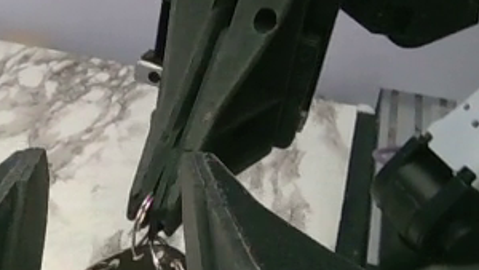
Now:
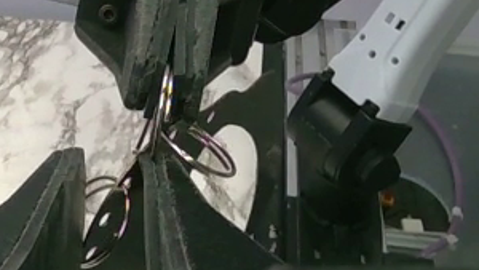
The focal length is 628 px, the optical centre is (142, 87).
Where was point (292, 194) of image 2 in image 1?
[372, 262]
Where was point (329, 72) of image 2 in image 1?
[427, 136]
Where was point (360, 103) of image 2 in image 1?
[456, 169]
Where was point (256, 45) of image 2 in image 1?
[349, 113]
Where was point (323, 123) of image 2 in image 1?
[412, 187]
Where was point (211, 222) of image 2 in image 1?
on the gripper
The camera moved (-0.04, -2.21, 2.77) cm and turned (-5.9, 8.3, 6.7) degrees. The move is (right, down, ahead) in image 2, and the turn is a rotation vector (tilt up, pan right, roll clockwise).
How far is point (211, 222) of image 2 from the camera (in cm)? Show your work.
Same point in image 1: it moves with the camera, so can't triangulate
Depth ≈ 9.7 cm
